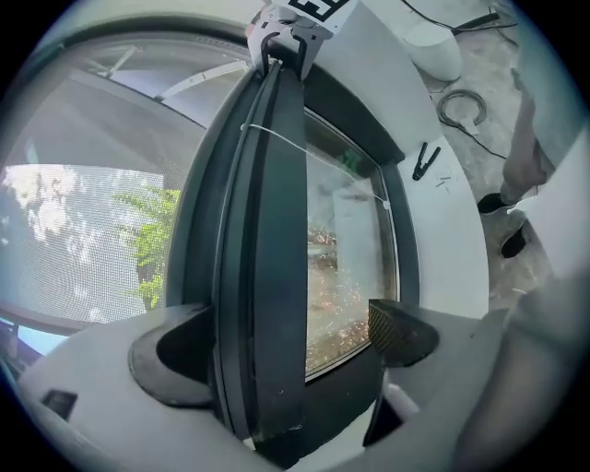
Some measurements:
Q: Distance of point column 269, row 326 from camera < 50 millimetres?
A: No.
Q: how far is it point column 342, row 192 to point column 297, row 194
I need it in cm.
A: 31.4 centimetres.
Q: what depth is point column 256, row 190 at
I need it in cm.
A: 13.0 centimetres.
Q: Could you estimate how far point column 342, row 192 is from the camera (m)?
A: 0.423 metres.
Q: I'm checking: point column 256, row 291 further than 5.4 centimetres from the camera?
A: Yes.
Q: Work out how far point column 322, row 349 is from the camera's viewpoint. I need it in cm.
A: 25.7 centimetres.
